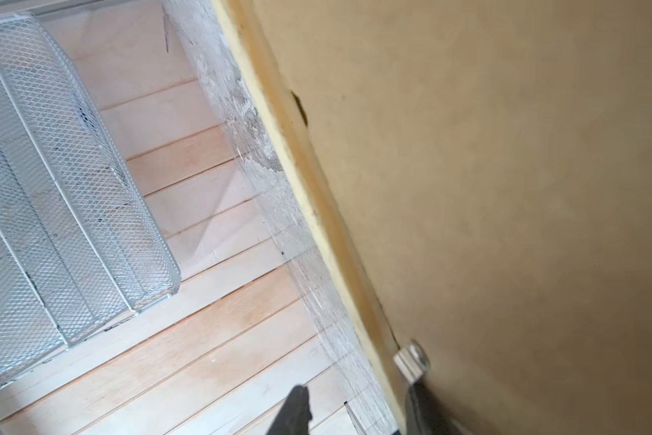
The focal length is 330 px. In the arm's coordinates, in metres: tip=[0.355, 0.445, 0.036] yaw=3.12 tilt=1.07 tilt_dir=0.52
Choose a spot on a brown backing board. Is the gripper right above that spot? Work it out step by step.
Brown backing board: at (578, 96)
Going straight down, the gripper lands at: (393, 373)
Gap right in the image ≈ 0.001 m
Gap up in the image ≈ 0.084 m
Image right, in the arm's axes = (cos(yaw), sin(yaw)) = (cos(3.12), sin(3.12)) = (-1.000, 0.022)
Image up, in the arm's axes = (-sin(yaw), cos(yaw)) = (-0.022, -1.000)
Move = gap right · image right + gap up · image up = 0.001 · (-1.000, 0.022) + 0.084 · (-0.022, -1.000) = (-0.003, -0.084) m
New position = tip + move = (0.355, 0.445) + (-0.003, -0.084) = (0.352, 0.361) m
Length of the move = √((-0.003)² + (-0.084)²) = 0.084 m
Lined up (within 0.02 m)? 0.084 ≥ 0.02, so no
